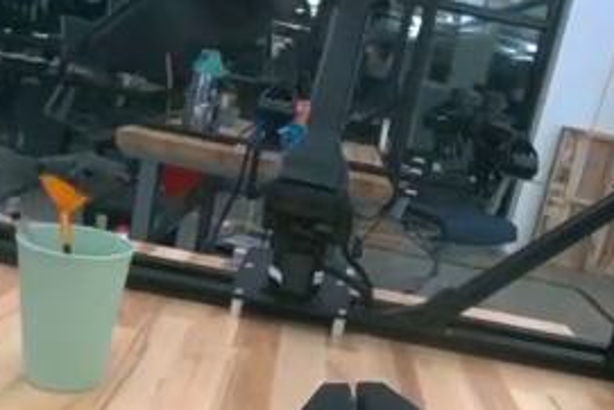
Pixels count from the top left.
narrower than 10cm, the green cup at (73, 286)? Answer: yes
